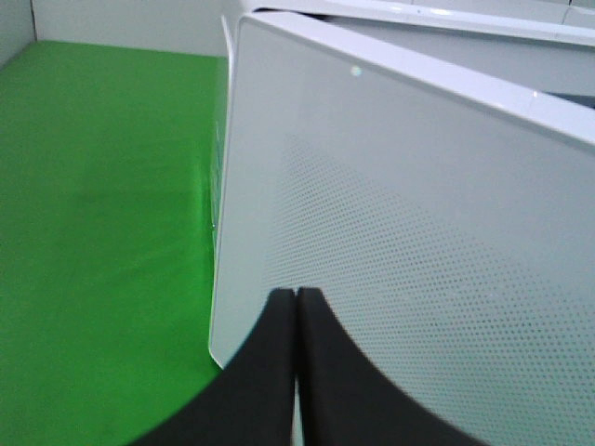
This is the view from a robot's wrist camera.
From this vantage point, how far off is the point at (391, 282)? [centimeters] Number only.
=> 19.3
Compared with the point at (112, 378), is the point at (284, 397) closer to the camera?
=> Yes.
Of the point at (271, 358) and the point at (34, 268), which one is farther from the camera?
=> point at (34, 268)
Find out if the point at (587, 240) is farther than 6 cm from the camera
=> Yes.
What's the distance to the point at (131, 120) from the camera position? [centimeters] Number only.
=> 73.1
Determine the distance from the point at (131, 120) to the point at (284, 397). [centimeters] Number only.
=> 72.6
